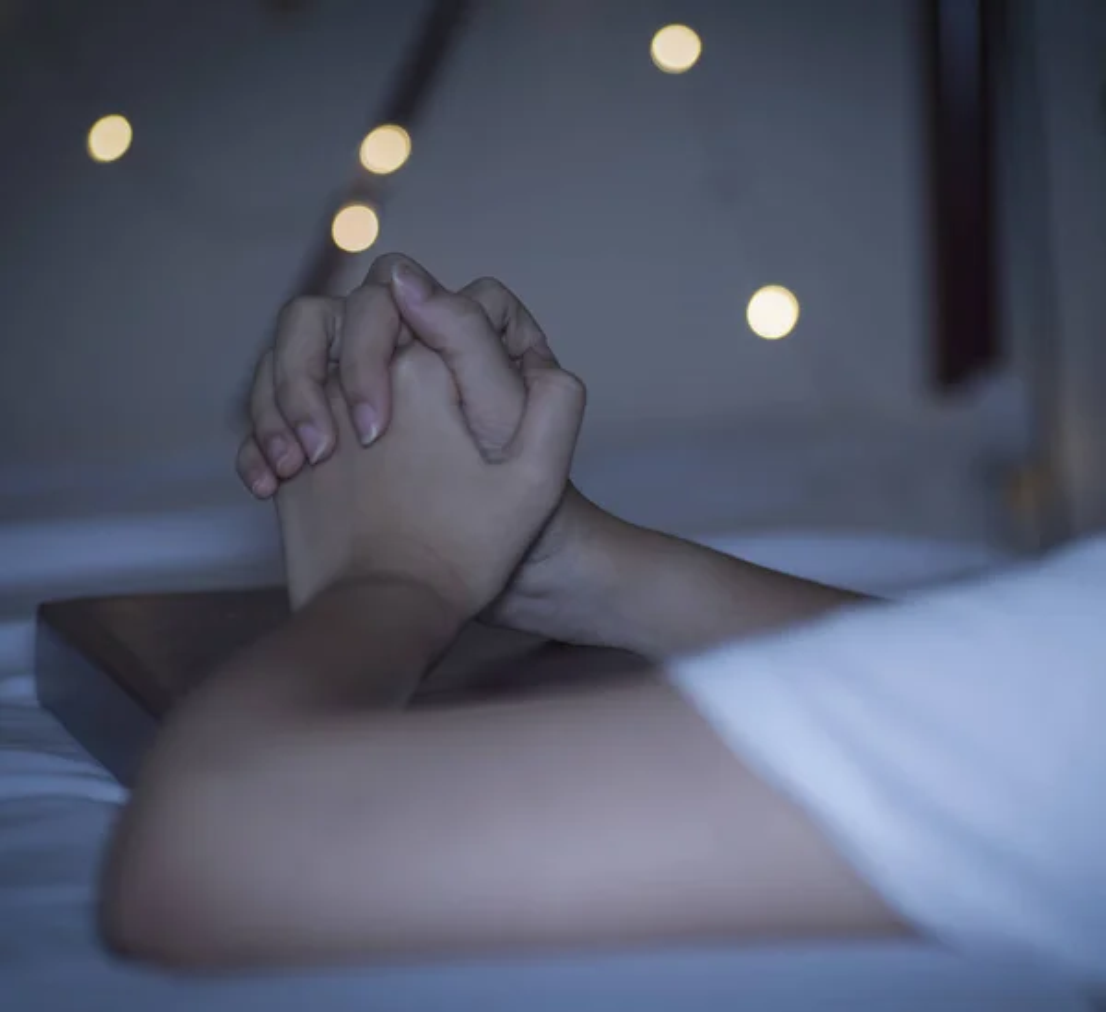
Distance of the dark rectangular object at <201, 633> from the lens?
636 millimetres
